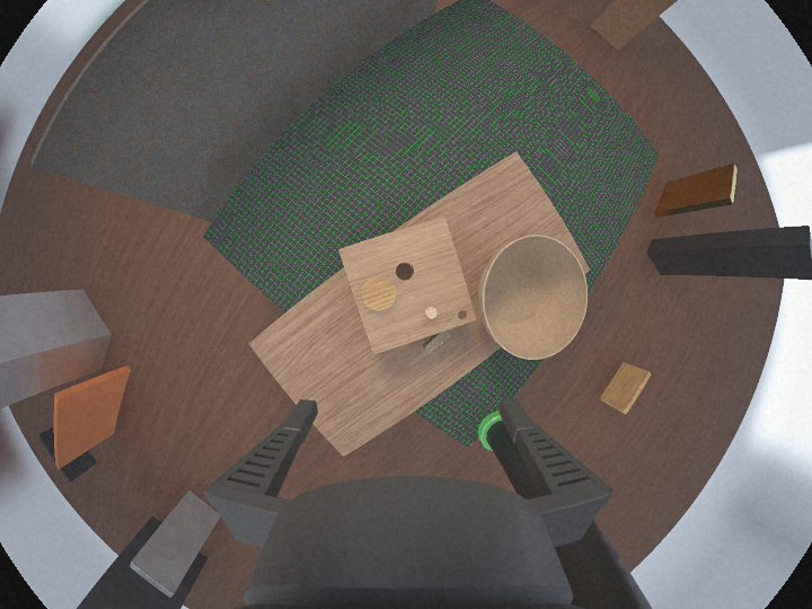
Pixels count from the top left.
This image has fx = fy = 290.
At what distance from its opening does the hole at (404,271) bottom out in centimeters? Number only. 2.8
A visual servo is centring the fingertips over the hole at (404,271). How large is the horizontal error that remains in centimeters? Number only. 7.5
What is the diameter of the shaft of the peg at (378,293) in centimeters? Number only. 5.3
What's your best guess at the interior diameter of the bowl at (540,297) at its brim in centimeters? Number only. 20.0
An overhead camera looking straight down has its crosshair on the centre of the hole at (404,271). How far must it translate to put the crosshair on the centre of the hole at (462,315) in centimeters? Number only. 11.6
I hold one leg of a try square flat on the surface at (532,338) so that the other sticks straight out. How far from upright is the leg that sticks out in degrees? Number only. 58
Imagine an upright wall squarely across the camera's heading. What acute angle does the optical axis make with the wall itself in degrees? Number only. 6
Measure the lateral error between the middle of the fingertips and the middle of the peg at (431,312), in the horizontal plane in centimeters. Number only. 6.5
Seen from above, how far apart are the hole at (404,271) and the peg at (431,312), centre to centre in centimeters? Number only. 7.6
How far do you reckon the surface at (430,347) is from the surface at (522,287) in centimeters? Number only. 21.3
